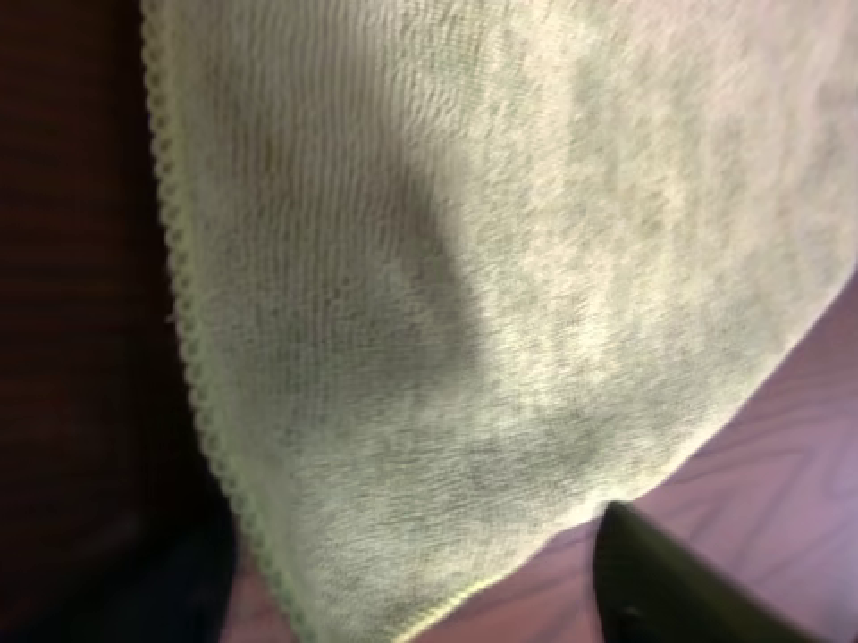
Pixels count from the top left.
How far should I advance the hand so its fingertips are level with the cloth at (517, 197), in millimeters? ~59 mm
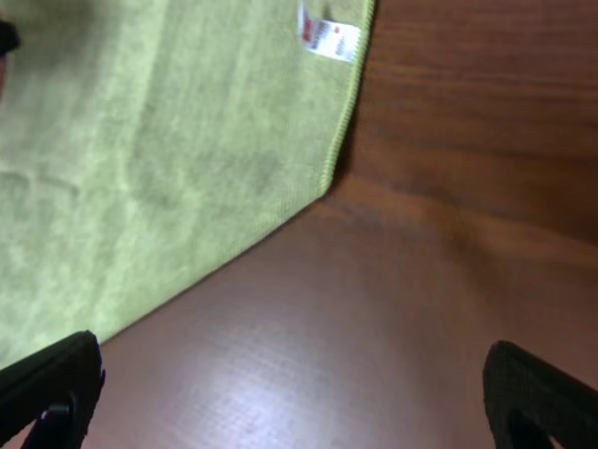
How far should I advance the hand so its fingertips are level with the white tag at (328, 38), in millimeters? ~180 mm
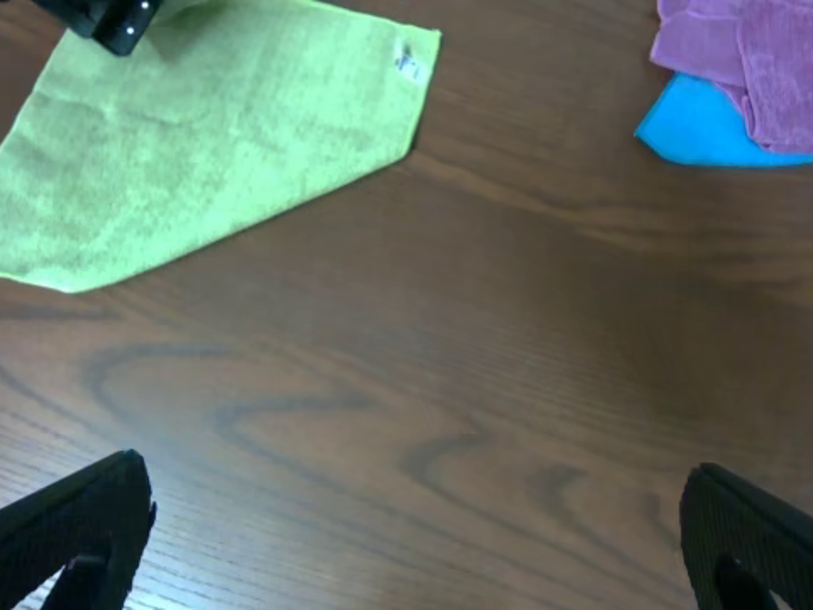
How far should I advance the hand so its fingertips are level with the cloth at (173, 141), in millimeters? ~375 mm
